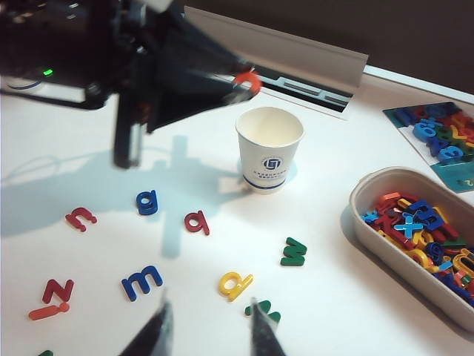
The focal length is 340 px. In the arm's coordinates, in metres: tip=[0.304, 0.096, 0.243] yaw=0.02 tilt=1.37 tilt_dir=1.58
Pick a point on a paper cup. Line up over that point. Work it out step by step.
Paper cup: pixel (270, 131)
Where the gripper would land: below the picture
Offset right in the picture ≈ 0.045 m
Offset up in the picture ≈ 0.287 m
Picture right, in the arm's axes = (cos(yaw), sin(yaw)) = (cos(0.02), sin(0.02)) = (1.000, 0.020)
Picture up, in the arm's axes = (-sin(yaw), cos(yaw)) = (-0.020, 1.000)
Move = offset right · picture right + offset up · picture up = 0.045 · (1.000, 0.020) + 0.287 · (-0.020, 1.000) = (0.039, 0.288) m
Target = tip + move = (0.304, 0.096) + (0.039, 0.288) = (0.343, 0.384) m
Length of the move = √(0.039² + 0.288²) = 0.291 m
Lined up before the move (within 0.02 m)? 0.291 ≥ 0.02, so no
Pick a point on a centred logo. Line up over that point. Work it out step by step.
Centred logo: pixel (270, 163)
Where the gripper would land: below the picture
Offset right in the picture ≈ 0.043 m
Offset up in the picture ≈ 0.232 m
Picture right, in the arm's axes = (cos(yaw), sin(yaw)) = (cos(0.02), sin(0.02)) = (1.000, 0.020)
Picture up, in the arm's axes = (-sin(yaw), cos(yaw)) = (-0.020, 1.000)
Move = offset right · picture right + offset up · picture up = 0.043 · (1.000, 0.020) + 0.232 · (-0.020, 1.000) = (0.038, 0.233) m
Target = tip + move = (0.304, 0.096) + (0.038, 0.233) = (0.342, 0.329) m
Length of the move = √(0.038² + 0.233²) = 0.236 m
Lined up before the move (within 0.02 m)? 0.236 ≥ 0.02, so no
